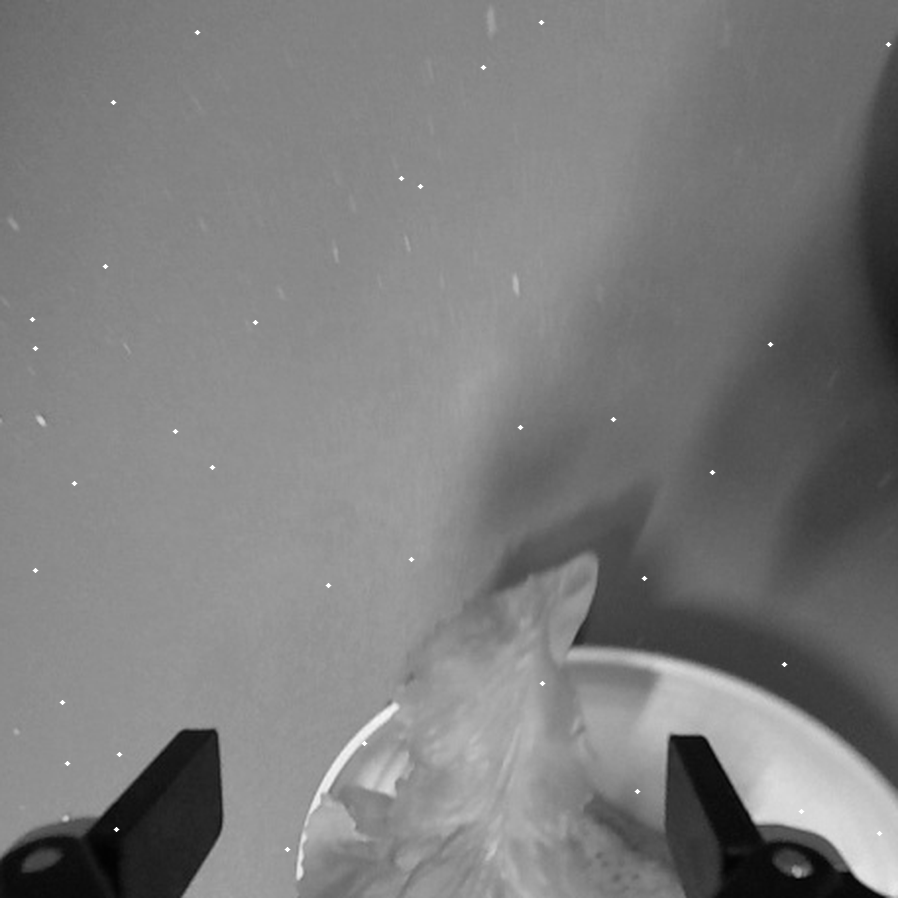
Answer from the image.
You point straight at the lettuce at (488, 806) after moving 0.007 m to the right and 0.036 m down.
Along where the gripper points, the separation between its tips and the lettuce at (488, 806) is 0.041 m.
